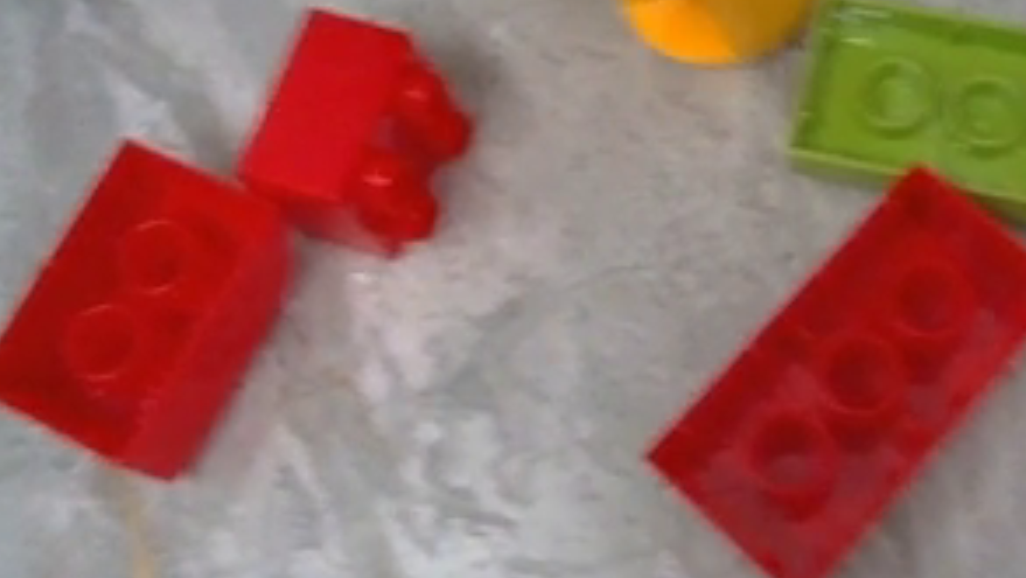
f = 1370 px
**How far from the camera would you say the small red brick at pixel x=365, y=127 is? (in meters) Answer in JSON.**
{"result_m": 0.218}

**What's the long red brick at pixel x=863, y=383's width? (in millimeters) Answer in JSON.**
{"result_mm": 32}

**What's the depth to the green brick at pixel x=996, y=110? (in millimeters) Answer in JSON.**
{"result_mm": 234}

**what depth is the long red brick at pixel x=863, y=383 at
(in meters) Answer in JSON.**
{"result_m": 0.213}

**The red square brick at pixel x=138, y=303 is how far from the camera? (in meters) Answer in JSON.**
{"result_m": 0.222}

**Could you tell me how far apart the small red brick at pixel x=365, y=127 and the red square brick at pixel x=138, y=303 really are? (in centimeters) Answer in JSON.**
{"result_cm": 4.8}

